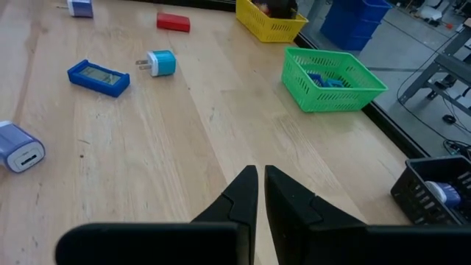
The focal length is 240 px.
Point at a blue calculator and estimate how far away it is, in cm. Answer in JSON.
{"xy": [89, 76], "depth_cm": 29.4}
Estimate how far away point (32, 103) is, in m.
0.260
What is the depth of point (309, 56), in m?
0.424
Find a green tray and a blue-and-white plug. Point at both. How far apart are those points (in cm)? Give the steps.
Green tray: at (334, 65), depth ≈ 45.2 cm
Blue-and-white plug: at (160, 62), depth ≈ 33.2 cm
Offset across the image ≈ 29.3 cm
Depth offset = 45.2 - 33.2 = 12.0 cm
Straight-line distance = √(offset across the image² + depth offset²) = √(29.3² + 12.0²) = 31.7 cm
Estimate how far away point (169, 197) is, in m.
0.228
